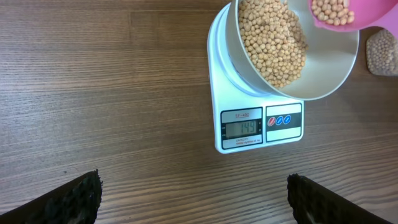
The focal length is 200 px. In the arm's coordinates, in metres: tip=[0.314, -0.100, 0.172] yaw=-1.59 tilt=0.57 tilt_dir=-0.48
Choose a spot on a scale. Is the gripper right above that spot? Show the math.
Scale: at (255, 134)
Spot straight below the gripper: (161, 143)
Error right in the picture ≈ 0.135 m
Error up in the picture ≈ 0.012 m
Picture right, in the arm's axes = (cos(yaw), sin(yaw)) = (cos(-1.59), sin(-1.59)) = (-0.019, -1.000)
Picture up, in the arm's axes = (-sin(yaw), cos(yaw)) = (1.000, -0.019)
Move = error right × picture right + error up × picture up = 0.135 × (-0.019, -1.000) + 0.012 × (1.000, -0.019) = (0.009, -0.135) m
New position = tip + move = (0.314, -0.100) + (0.009, -0.135) = (0.323, -0.235) m
Length of the move = √(0.009² + (-0.135)²) = 0.135 m
Lined up (within 0.02 m)? 0.135 ≥ 0.02, so no
